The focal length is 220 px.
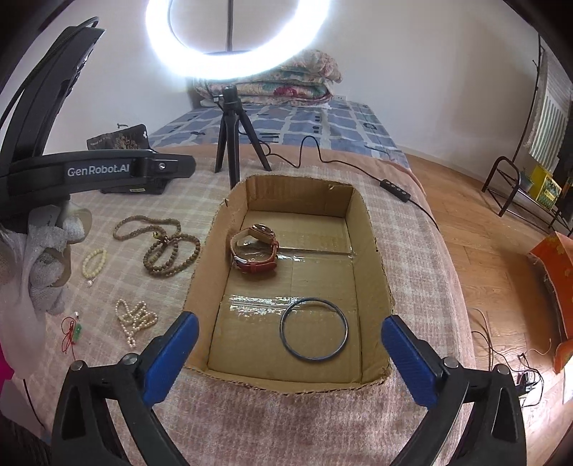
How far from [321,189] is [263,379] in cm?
25.7

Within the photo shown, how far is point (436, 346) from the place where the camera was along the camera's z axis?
8.02 inches

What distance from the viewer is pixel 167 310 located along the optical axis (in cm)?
22.9

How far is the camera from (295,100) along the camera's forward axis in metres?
0.93

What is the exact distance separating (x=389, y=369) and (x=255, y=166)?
0.45 metres

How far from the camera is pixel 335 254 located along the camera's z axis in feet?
0.94

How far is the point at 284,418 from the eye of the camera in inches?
6.32

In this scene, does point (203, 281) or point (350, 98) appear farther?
point (350, 98)

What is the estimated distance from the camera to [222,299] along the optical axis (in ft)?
0.78

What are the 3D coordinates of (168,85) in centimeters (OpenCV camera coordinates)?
(-57.3, -78.3, 72.1)

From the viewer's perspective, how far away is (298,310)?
23.3cm

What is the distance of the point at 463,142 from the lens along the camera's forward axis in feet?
3.93

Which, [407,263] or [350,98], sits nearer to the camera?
[407,263]

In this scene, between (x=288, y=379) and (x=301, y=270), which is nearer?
(x=288, y=379)

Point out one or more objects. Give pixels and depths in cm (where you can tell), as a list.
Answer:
- brown-strapped watch [255,250]: 28.6 cm
- dark bangle [314,329]
- cardboard box [372,247]: 23.0 cm

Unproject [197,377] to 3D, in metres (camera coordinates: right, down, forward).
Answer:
(-0.092, 0.129, 0.182)

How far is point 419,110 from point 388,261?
1.58m

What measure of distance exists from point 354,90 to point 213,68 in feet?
4.59
